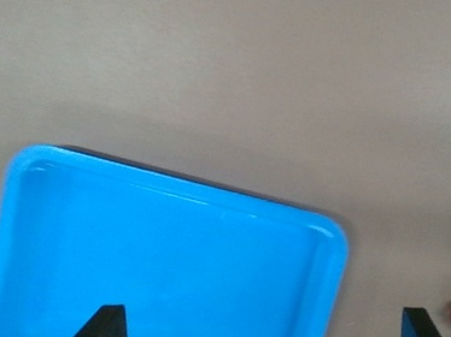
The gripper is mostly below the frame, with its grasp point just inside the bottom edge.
How far left/right must the TCP travel to sit in line with the tray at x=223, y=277, in cm? No need to be exact. Answer: Roughly 6 cm left.
What advance is still needed to bring the fingertips level with the tray, in cm? No need to be exact. Answer: I'd say 31 cm.
